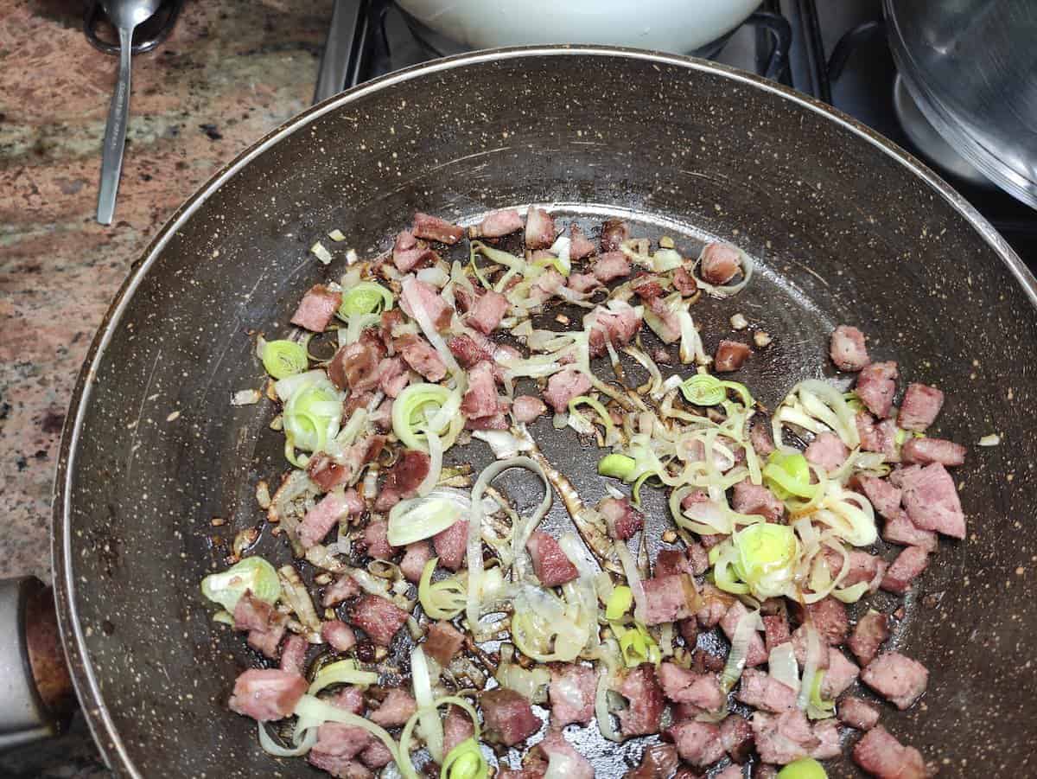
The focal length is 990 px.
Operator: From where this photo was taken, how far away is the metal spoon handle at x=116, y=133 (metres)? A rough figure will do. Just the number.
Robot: 0.43
